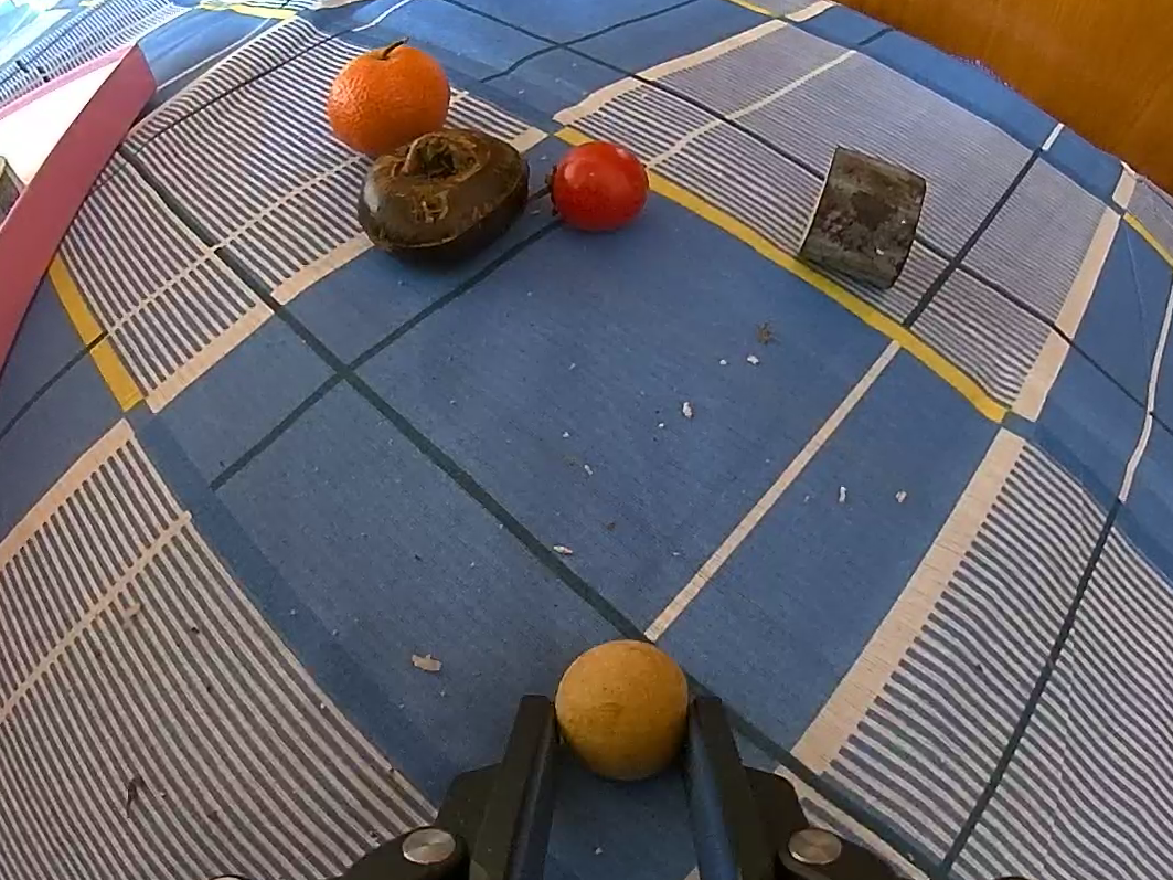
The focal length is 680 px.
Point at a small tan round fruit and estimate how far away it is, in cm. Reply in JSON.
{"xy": [622, 709], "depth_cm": 11.0}
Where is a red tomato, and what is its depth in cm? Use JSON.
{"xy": [599, 184], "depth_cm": 16.3}
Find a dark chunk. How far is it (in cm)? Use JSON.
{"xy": [864, 216], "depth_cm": 15.2}
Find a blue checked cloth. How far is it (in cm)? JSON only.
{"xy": [523, 383], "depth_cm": 15.5}
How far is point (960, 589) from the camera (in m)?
0.140
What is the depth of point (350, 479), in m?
0.142
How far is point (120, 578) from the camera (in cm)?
12.7
